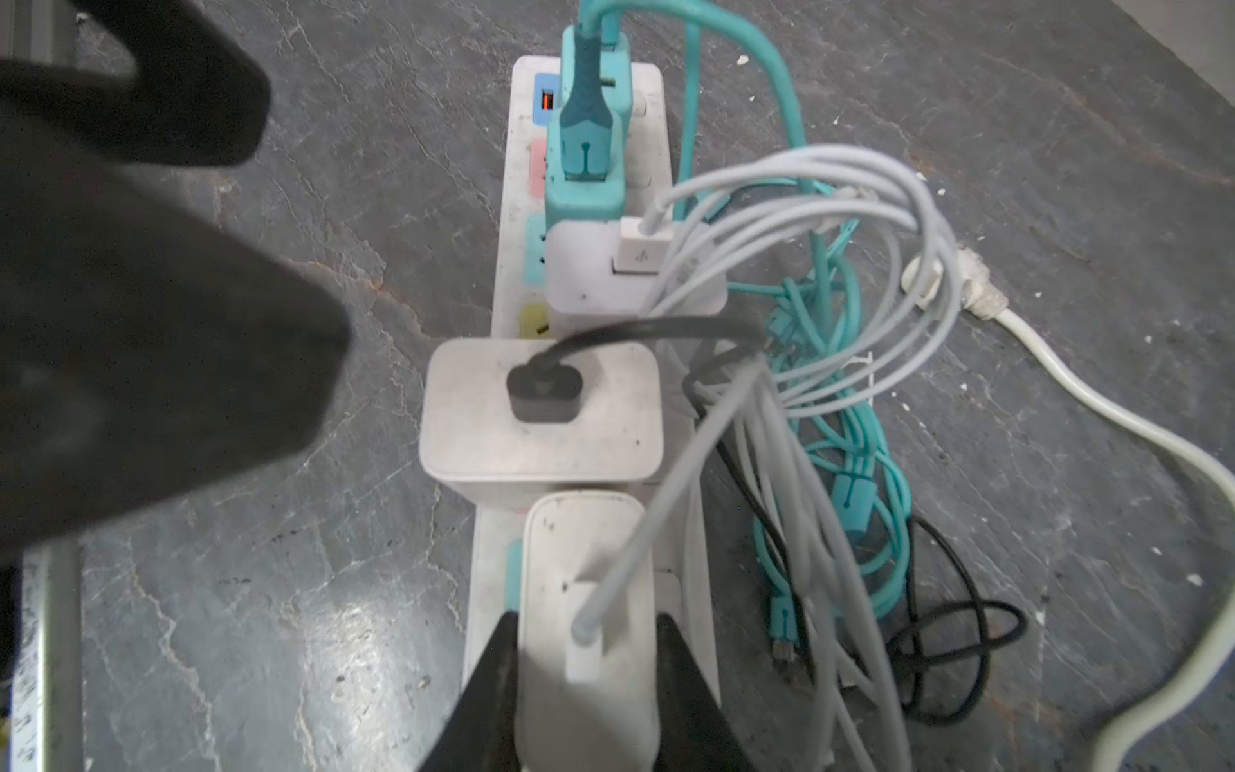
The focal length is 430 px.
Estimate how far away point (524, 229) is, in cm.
18.5
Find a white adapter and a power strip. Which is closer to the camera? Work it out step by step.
White adapter: pixel (503, 459), depth: about 9.3 cm
Power strip: pixel (521, 317), depth: about 17.1 cm
Compare the depths: 9.3 < 17.1
Closer: white adapter
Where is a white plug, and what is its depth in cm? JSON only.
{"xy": [984, 301], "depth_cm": 21.2}
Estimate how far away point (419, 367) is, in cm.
19.2
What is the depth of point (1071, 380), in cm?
20.9
